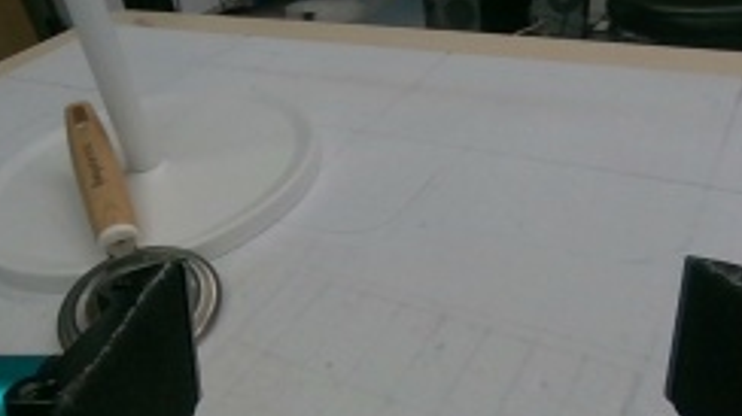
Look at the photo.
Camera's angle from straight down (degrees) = 57
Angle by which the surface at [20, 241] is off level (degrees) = 1
